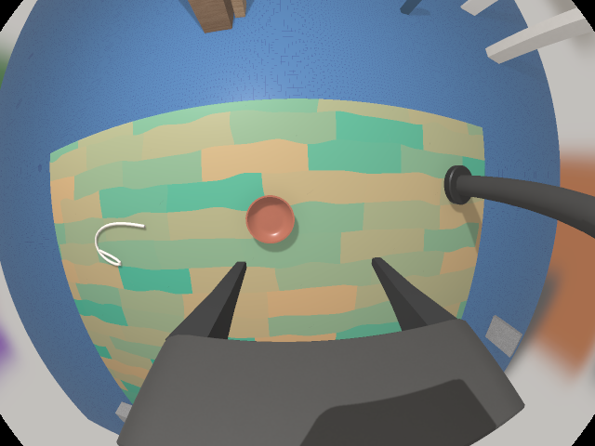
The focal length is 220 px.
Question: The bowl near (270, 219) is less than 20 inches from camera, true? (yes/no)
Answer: yes

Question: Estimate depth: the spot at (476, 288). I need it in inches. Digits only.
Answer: 63

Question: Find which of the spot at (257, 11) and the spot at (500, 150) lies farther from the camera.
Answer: spot at (500, 150)

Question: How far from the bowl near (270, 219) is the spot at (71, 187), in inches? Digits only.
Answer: 21

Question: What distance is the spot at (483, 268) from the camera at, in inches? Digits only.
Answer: 61

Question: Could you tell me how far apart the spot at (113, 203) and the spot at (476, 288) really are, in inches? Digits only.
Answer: 102

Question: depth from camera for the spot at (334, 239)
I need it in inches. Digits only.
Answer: 16

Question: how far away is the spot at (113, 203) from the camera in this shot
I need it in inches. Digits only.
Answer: 14

